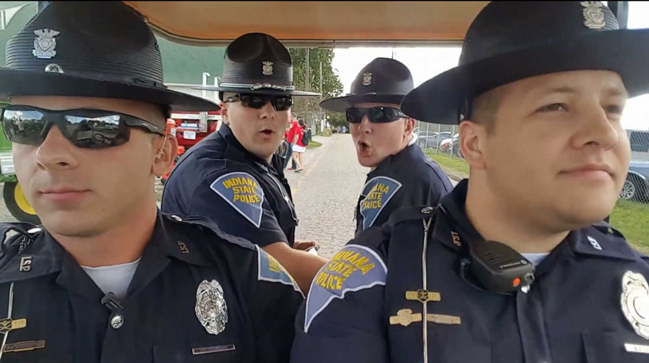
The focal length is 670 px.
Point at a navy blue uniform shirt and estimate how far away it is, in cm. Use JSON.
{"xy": [233, 190], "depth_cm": 133.2}
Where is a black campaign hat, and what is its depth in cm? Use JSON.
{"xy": [258, 67], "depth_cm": 147.1}
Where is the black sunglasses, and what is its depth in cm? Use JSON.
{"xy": [262, 100], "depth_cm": 150.3}
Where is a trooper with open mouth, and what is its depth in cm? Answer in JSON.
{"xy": [247, 157], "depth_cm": 147.0}
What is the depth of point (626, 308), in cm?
95.8
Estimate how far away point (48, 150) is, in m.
0.934
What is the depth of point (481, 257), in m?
0.943
